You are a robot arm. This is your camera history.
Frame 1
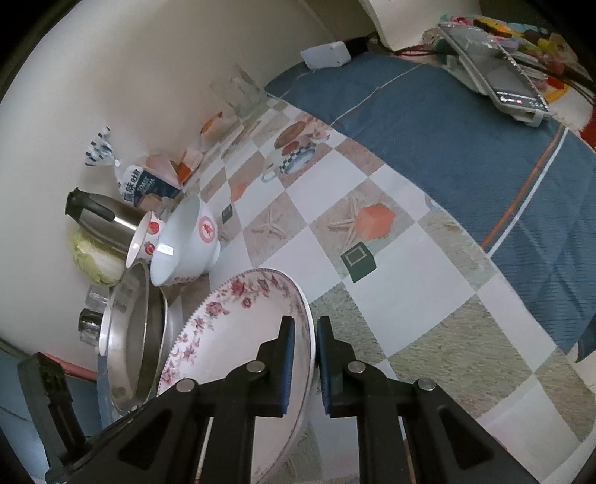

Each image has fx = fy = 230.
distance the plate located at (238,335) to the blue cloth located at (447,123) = 10.4 inches.
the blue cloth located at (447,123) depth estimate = 5.8 inches.
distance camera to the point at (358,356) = 5.1 inches.
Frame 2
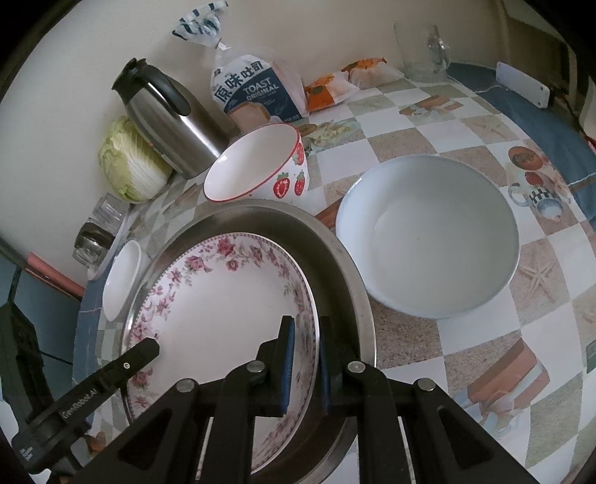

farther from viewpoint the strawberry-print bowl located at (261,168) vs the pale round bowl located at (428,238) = The strawberry-print bowl.
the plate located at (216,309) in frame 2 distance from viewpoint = 6.7 inches.
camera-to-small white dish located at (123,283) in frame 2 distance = 10.5 inches.
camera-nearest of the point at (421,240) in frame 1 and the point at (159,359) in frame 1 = The point at (421,240) in frame 1.
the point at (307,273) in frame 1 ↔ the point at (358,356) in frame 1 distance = 2.9 inches.
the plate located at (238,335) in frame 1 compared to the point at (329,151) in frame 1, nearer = The plate located at (238,335) in frame 1.
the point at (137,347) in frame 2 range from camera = 5.5 inches.
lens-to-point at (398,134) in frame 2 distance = 8.8 inches.
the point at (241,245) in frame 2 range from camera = 6.6 inches.
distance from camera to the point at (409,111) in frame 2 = 9.3 inches.
